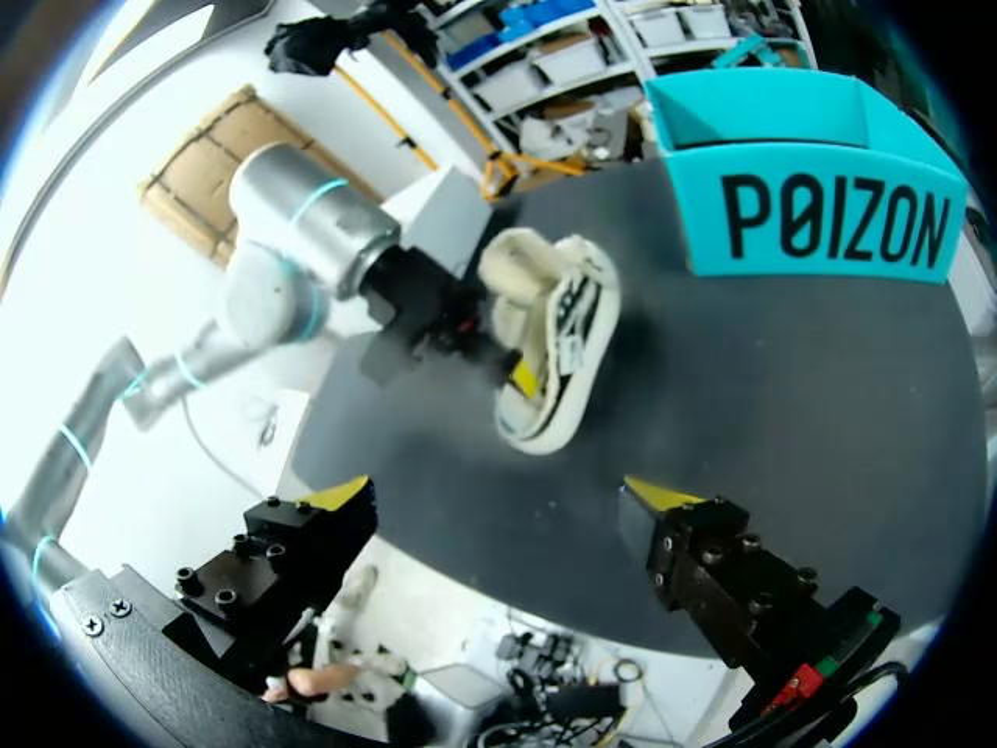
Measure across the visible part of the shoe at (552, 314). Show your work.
Physical size ≈ 18.2 cm
Edge pixels: (544, 238), (567, 441)
Size in the image = √((567 - 544)² + (441 - 238)²) = 204 px
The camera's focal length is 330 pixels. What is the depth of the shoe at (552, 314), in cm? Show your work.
Depth = focal length × physical size / size in the image = 330 × 18.2 / 204 = 29.4 cm
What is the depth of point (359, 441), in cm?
52.3
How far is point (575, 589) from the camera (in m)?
0.24
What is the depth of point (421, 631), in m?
1.00
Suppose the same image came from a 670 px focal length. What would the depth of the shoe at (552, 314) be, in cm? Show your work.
Depth = focal length × physical size / size in the image = 670 × 18.2 / 204 = 59.8 cm
